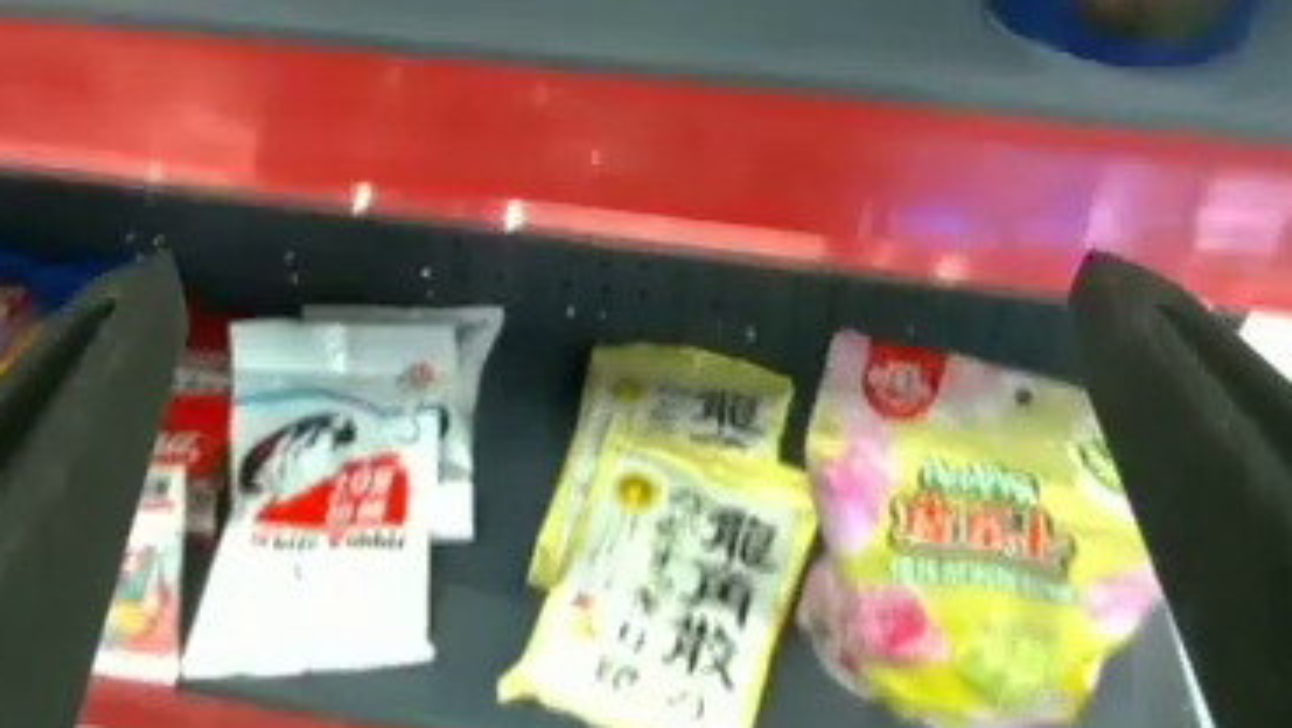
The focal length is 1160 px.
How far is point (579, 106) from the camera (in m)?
0.293
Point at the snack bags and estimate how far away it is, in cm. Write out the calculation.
Location: (638, 561)
Edge pixels: (567, 553), (777, 633)
Size in pixels = √((777 - 567)² + (633 - 553)²) = 225 px
Real size ≈ 12.4 cm
Depth = focal length · real size / size in pixels = 1160 · 12.4 / 225 = 63.9 cm
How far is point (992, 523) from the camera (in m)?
0.541
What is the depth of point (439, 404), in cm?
71.6
